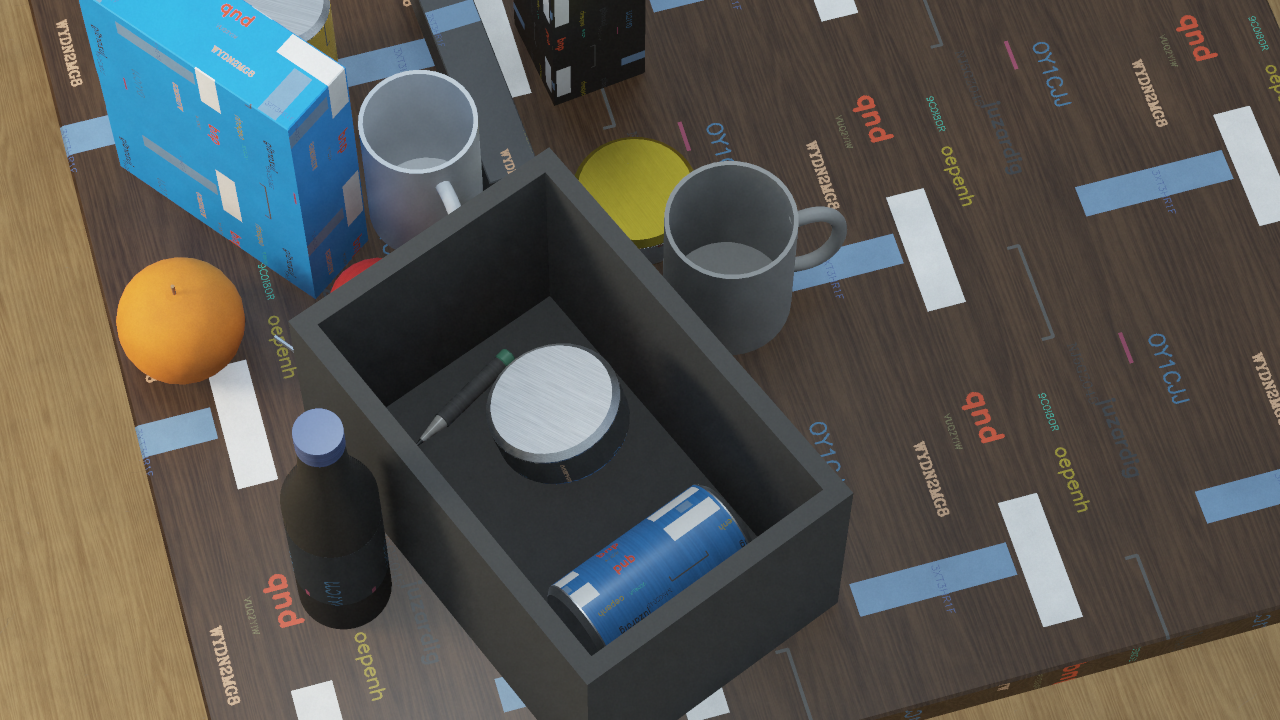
* **sensor-to-can at (558,413) distance:** 2.17 meters
* **sensor-to-mug at (419,139) distance:** 2.38 meters
* **sensor-to-bottle at (334,527) distance:** 2.12 meters
* **sensor-to-pixel (573,621) distance:** 2.20 meters
* **sensor-to-pixel (1009,522) distance:** 2.29 meters
* **sensor-to-pixel (1179,238) distance:** 2.39 meters
* **pixel (721,193) depth:** 2.32 meters
